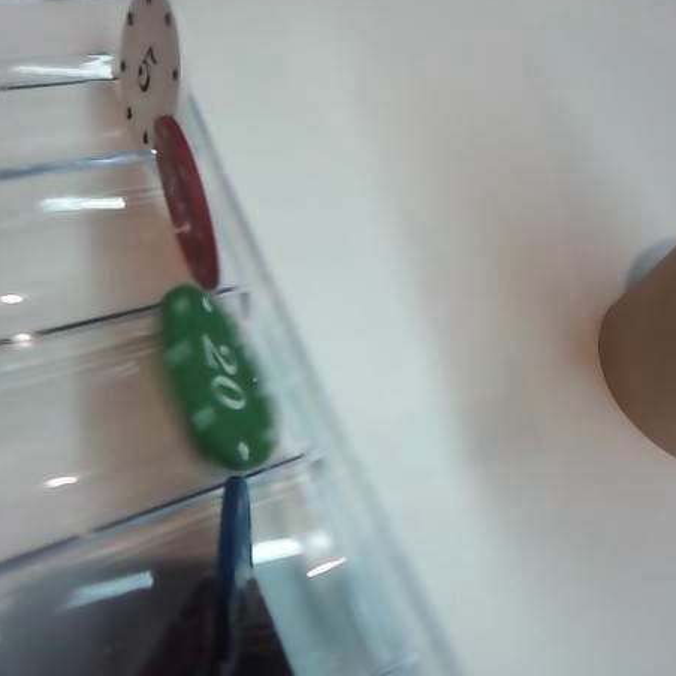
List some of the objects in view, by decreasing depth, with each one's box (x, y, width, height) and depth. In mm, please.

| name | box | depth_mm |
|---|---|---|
| red poker chip | [154, 115, 66, 175] | 138 |
| green poker chip | [162, 284, 113, 186] | 130 |

